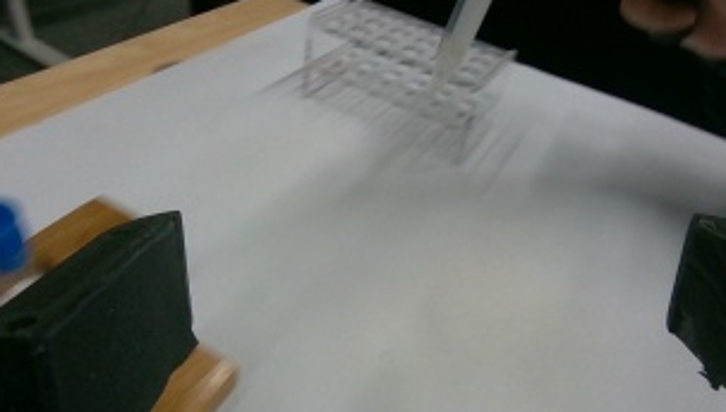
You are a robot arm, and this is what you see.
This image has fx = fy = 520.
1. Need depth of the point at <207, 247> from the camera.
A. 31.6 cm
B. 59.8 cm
A. 31.6 cm
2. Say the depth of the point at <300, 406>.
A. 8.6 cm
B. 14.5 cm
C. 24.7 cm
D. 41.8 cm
C. 24.7 cm
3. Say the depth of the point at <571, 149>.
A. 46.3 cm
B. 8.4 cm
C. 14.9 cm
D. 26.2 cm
A. 46.3 cm
